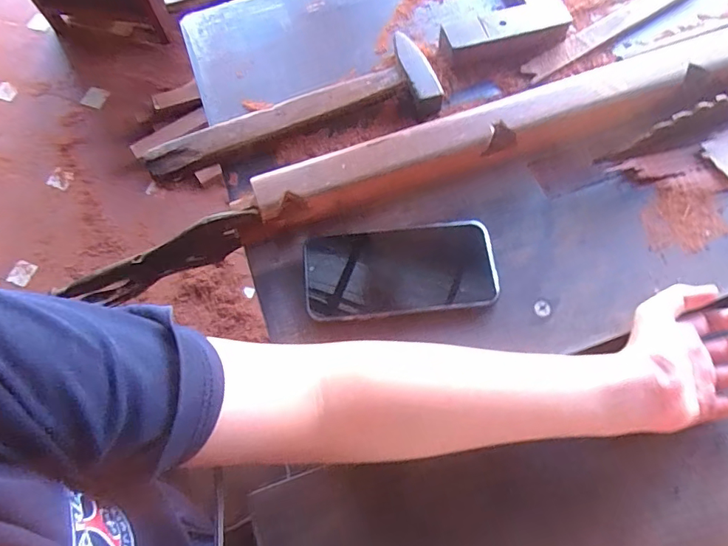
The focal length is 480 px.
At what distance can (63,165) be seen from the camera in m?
1.491

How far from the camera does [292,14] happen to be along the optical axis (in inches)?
21.76

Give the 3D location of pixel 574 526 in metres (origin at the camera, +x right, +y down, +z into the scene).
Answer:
(0.165, 0.200, 0.377)

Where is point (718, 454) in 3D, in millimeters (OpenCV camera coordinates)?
(293, 150, 395)

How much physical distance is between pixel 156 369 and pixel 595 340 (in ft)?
1.074

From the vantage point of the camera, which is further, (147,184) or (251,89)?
(147,184)

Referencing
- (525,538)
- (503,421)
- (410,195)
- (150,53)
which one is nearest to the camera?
(503,421)

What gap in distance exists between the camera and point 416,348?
357mm

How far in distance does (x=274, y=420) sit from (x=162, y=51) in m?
1.745

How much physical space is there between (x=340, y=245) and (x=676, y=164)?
1.058 feet

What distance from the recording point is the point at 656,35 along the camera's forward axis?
0.520 metres

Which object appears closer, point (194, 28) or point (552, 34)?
point (552, 34)

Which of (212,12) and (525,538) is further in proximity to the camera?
(212,12)

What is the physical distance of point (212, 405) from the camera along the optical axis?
25.8 centimetres

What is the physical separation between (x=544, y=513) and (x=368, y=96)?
1.328ft

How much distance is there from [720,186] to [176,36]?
1660mm

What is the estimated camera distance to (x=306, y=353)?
335mm

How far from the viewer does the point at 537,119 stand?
1.419ft

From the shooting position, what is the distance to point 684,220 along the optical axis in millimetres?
429

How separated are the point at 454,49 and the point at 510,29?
0.208 feet

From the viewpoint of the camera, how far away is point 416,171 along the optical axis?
42.1 cm

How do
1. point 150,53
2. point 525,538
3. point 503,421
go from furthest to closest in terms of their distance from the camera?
point 150,53
point 525,538
point 503,421

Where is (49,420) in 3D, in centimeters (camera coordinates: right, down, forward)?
(-13.4, 6.3, 20.4)
